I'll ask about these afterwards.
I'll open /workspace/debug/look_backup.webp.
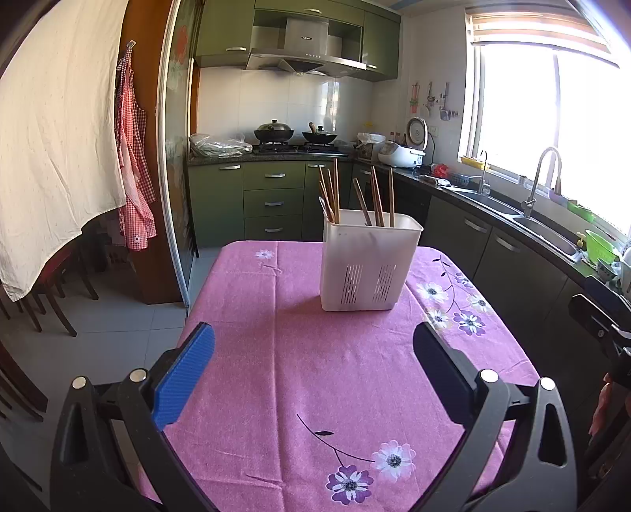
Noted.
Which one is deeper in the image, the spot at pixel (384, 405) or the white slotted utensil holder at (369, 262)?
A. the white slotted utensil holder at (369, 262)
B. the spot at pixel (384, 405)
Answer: A
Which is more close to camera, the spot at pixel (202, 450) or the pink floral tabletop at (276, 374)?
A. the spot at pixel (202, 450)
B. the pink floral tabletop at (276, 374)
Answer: A
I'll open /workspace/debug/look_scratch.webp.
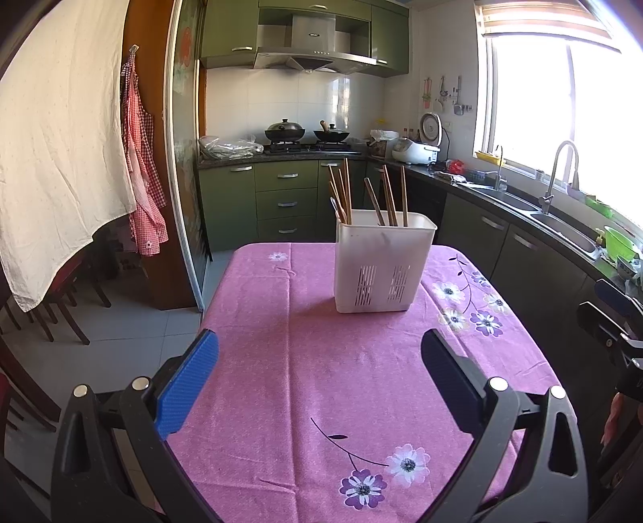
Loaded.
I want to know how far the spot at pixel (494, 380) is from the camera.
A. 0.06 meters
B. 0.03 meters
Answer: A
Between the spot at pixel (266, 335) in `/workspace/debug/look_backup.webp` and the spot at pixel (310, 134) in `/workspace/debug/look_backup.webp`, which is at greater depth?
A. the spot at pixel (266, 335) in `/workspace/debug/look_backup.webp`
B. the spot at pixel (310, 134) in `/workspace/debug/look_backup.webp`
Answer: B
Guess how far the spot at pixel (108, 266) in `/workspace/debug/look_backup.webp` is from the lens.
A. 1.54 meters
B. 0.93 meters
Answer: A
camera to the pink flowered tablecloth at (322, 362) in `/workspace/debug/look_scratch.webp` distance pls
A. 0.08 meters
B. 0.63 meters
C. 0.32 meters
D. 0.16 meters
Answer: C
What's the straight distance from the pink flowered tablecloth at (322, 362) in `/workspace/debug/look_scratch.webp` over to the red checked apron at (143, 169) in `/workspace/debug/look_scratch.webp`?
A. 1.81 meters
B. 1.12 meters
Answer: B
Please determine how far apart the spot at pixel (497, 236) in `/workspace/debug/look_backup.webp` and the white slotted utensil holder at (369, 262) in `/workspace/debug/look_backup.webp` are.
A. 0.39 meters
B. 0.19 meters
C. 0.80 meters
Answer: C
